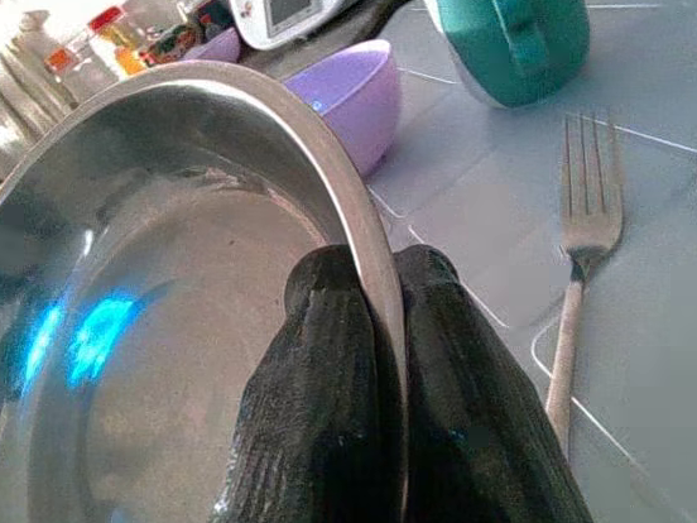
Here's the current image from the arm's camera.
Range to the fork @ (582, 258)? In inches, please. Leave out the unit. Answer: 7.1
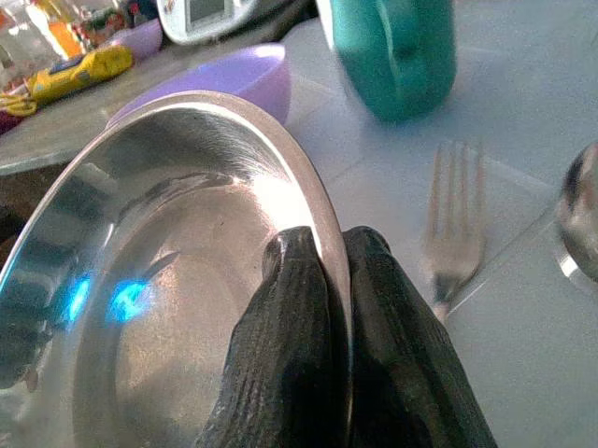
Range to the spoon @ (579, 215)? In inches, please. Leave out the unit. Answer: 5.2
